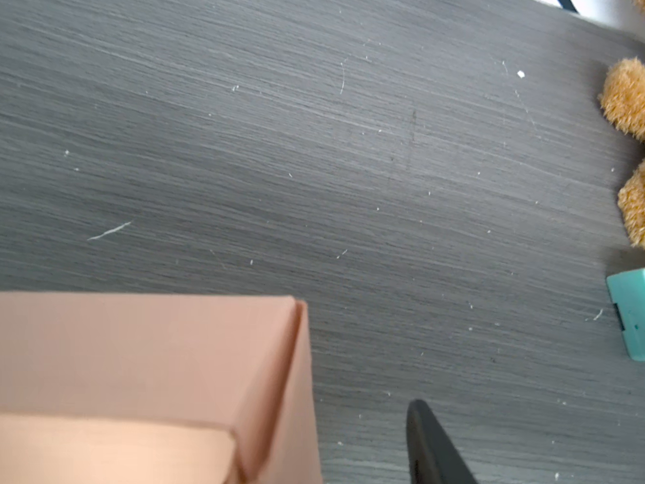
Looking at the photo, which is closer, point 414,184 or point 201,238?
point 201,238

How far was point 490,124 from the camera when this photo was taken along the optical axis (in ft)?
0.887

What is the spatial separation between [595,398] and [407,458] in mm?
143

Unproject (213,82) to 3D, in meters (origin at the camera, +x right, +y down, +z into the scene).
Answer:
(-0.079, -0.110, 0.245)

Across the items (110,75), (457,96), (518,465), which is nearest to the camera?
(518,465)

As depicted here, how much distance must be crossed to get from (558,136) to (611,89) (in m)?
0.066

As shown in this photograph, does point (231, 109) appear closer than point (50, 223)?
No

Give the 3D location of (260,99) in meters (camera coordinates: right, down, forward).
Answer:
(-0.046, -0.100, 0.246)

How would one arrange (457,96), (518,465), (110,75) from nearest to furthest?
(518,465), (110,75), (457,96)

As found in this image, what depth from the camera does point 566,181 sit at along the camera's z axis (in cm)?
26.5

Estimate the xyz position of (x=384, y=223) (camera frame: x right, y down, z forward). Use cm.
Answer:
(4.5, -1.2, 23.1)

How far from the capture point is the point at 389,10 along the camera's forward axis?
292mm

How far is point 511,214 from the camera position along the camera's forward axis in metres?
0.248

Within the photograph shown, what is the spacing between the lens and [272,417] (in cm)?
6.4

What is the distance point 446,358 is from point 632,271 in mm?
159

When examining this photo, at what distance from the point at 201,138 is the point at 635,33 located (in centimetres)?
48.4

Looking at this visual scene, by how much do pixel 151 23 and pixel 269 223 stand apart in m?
0.173

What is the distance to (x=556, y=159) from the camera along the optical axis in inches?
10.63

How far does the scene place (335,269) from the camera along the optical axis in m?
0.218

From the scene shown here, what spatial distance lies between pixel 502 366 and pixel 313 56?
0.261 meters

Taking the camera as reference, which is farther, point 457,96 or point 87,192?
point 457,96

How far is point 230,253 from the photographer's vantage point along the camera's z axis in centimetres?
21.2

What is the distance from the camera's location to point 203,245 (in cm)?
21.2
